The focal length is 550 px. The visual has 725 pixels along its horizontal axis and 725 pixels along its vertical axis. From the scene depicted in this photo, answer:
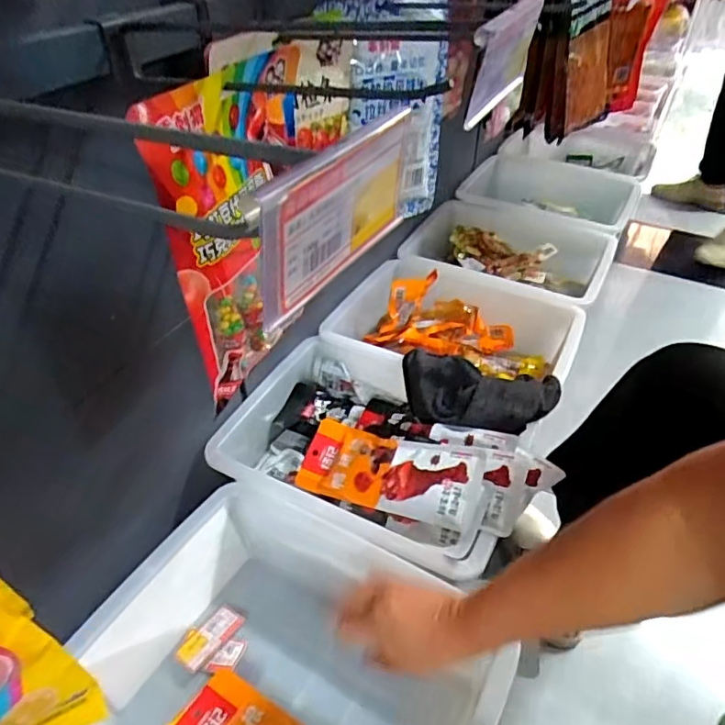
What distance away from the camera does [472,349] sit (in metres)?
0.929

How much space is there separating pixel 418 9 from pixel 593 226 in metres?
0.634

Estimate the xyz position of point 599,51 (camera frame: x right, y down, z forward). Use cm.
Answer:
(42.9, -56.1, 99.5)

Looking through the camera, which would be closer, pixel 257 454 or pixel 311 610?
pixel 311 610

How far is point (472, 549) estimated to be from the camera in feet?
1.868

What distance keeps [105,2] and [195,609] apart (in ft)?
1.995

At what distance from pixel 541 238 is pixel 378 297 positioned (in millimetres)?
377

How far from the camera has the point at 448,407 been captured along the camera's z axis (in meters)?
0.707

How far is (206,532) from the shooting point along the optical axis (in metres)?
0.662

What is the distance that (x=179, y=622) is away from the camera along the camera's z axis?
644mm

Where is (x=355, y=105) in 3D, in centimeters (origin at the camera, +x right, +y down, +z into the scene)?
(-0.8, -29.0, 62.4)

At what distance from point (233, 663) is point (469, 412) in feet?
1.283

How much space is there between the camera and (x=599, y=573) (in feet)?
1.152

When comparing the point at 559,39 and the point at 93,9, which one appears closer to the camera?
the point at 93,9

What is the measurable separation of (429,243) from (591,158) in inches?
23.14

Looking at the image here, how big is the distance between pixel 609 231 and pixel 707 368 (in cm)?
60.4

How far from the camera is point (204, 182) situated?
370 millimetres

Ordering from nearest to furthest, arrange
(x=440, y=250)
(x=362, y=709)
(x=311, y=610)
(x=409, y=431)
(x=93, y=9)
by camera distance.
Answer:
(x=93, y=9) → (x=362, y=709) → (x=311, y=610) → (x=409, y=431) → (x=440, y=250)

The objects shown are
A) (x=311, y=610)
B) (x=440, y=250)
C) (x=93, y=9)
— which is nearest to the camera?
(x=93, y=9)

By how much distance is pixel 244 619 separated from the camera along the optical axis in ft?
2.027

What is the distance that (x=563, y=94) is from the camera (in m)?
0.939

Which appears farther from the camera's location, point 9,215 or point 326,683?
point 326,683

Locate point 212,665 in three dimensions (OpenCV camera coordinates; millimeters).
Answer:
(-159, 321, 582)
